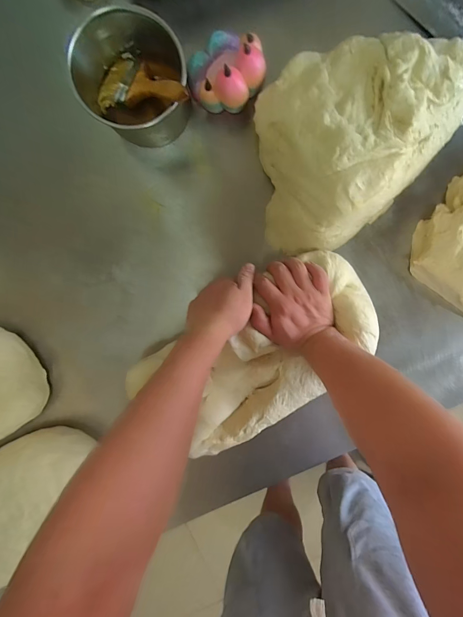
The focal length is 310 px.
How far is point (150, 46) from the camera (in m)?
0.400
